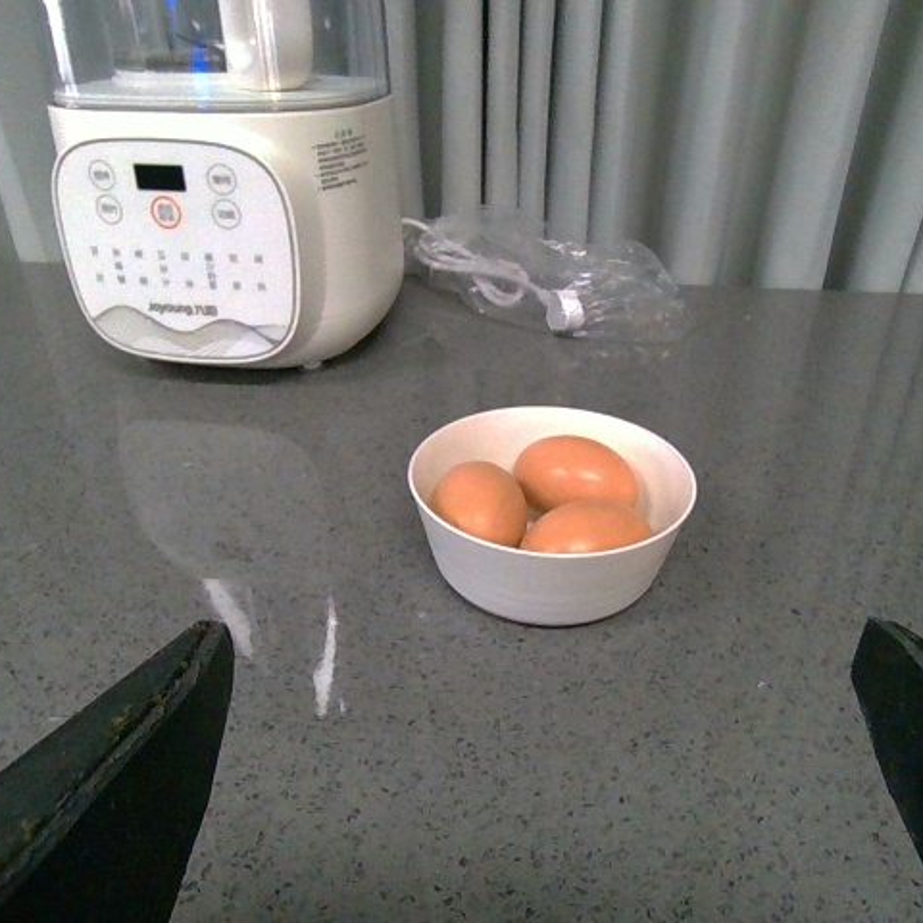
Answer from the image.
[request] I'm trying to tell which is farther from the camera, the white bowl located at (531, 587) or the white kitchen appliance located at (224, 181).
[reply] The white kitchen appliance
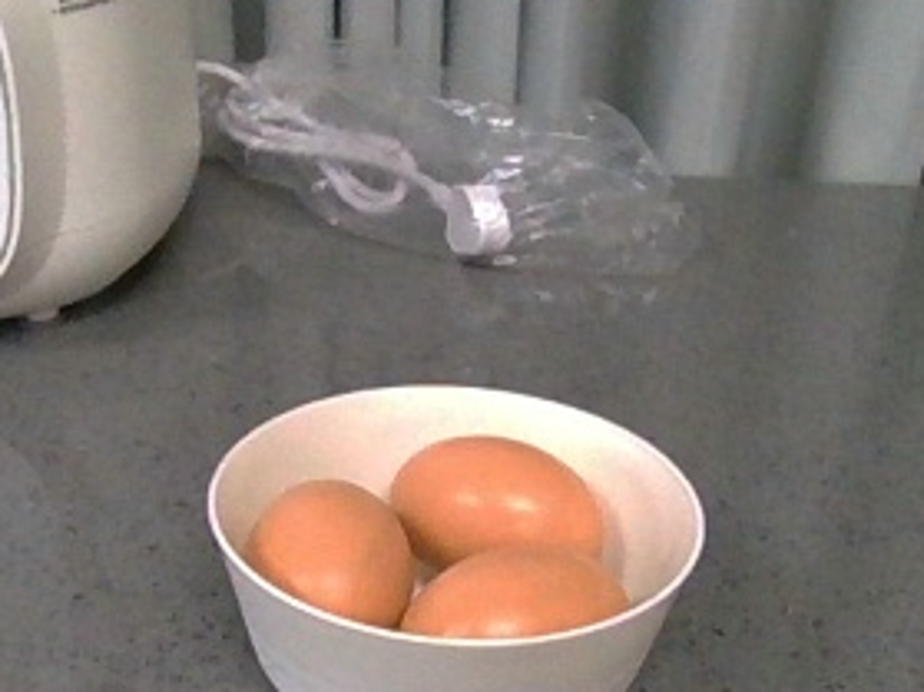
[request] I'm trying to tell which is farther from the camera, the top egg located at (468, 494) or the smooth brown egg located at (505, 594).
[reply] The top egg
